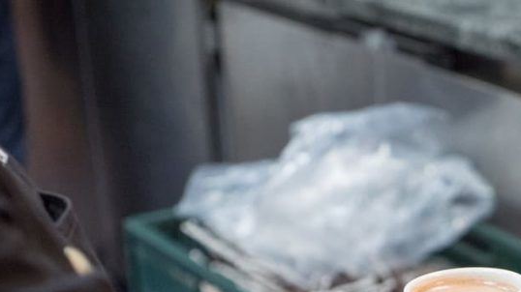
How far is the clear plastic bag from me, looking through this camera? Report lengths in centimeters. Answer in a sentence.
The camera's distance to the clear plastic bag comes out to 239 cm.
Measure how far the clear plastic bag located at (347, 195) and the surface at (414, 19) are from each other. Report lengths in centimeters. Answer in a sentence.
The direct distance between the clear plastic bag located at (347, 195) and the surface at (414, 19) works out to 23 cm.
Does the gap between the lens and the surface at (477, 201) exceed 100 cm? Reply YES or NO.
YES
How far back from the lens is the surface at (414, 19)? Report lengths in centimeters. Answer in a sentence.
From the lens, the surface at (414, 19) is about 232 cm away.
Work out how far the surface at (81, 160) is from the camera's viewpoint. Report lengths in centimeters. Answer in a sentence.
From the viewpoint of this photo, the surface at (81, 160) is 314 cm away.
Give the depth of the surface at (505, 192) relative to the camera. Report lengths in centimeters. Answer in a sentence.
The image puts the surface at (505, 192) at a depth of 234 cm.
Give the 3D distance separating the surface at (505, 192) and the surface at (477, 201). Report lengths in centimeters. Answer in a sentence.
The 3D distance between the surface at (505, 192) and the surface at (477, 201) comes to 4 cm.
